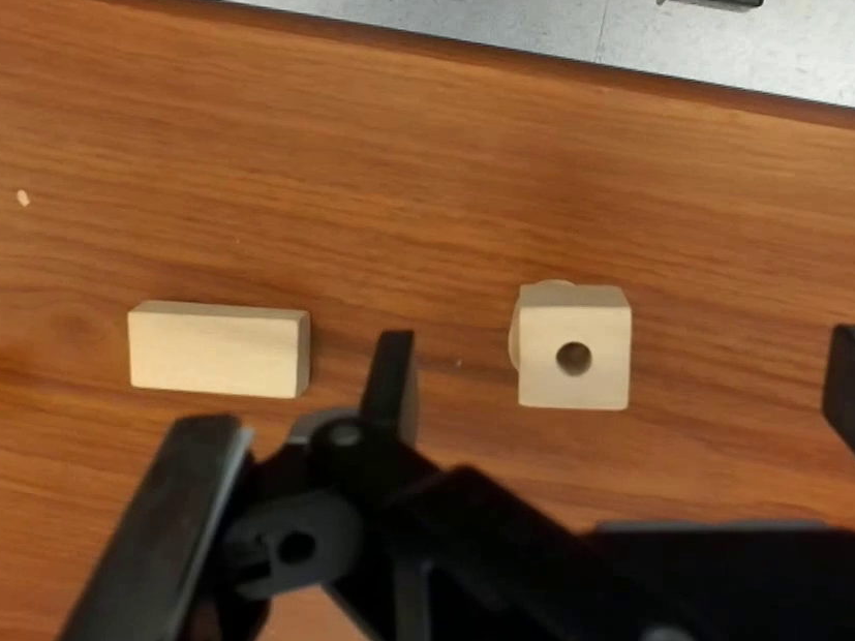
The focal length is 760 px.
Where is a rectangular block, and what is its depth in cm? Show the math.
Location: (210, 348)
Opposite edges: (129, 343), (308, 355)
Size in pixels = √((308 - 129)² + (355 - 343)²) = 179 px
Actual size ≈ 6.2 cm
Distance from the camera = focal length · actual size / size in pixels = 760 · 6.2 / 179 = 26.3 cm
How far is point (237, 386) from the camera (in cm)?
26.4
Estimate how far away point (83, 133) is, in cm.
26.6
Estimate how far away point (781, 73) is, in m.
0.976
